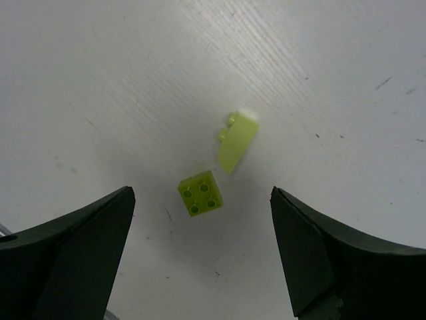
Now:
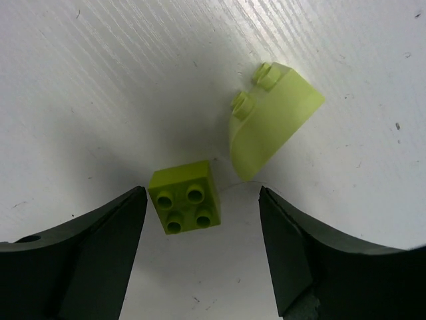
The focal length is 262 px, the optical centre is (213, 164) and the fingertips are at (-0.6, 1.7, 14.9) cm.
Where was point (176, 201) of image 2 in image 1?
[193, 192]
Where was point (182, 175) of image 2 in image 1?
[196, 178]
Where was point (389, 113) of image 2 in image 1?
[310, 129]
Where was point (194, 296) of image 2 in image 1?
[215, 270]
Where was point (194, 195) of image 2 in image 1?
[203, 188]
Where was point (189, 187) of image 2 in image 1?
[200, 184]
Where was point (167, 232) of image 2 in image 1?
[191, 213]
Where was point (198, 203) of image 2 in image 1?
[206, 192]
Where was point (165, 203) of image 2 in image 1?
[188, 195]
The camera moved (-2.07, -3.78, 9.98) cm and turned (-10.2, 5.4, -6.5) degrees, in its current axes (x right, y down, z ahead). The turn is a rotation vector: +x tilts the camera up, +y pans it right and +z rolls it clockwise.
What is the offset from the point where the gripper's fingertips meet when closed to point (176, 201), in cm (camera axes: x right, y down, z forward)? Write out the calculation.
Same point in image 1: (193, 192)
Lens distortion: small
Without the rotation = (193, 192) rotated by (10.2, -5.4, 6.5) degrees = (168, 141)
Disparity in y = 141 - 201 = -60 px
Pixels from centre = 141 - 164 = -23 px
Depth = (focal length * move down - pixels from centre * move ahead) / disparity = (262 * (-3.78) - (-23) * 9.98) / (-60) = (-990.36 - (-229.54)) / (-60) = -760.82 / (-60) = 12.7 cm
Right of the camera = (x - centre x) * depth / focal length = (176 - 213) * 12.7 / 262 = -1.8 cm
Down from the camera = (y - centre y) * depth / focal length = (201 - 164) * 12.7 / 262 = 1.8 cm
From the fingertips = (right, down, depth) - fingertips = (-1.8, 1.8, 12.7) - (-0.6, 1.7, 14.9) = (-1.2, 0.1, -2.2) cm
Between the fingers? maybe
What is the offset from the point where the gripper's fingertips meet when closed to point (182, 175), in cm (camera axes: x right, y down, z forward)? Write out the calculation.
Same point in image 1: (196, 178)
Lens distortion: small
Without the rotation = (196, 178) rotated by (10.2, -5.4, 6.5) degrees = (172, 128)
Disparity in y = 128 - 175 = -47 px
Pixels from centre = 128 - 164 = -36 px
Depth = (focal length * move down - pixels from centre * move ahead) / disparity = (262 * (-3.78) - (-36) * 9.98) / (-47) = (-990.36 - (-359.28)) / (-47) = -631.08 / (-47) = 13.4 cm
Right of the camera = (x - centre x) * depth / focal length = (182 - 213) * 13.4 / 262 = -1.6 cm
Down from the camera = (y - centre y) * depth / focal length = (175 - 164) * 13.4 / 262 = 0.6 cm
From the fingertips = (right, down, depth) - fingertips = (-1.6, 0.6, 13.4) - (-0.6, 1.7, 14.9) = (-1.0, -1.1, -1.5) cm
Between the fingers? no
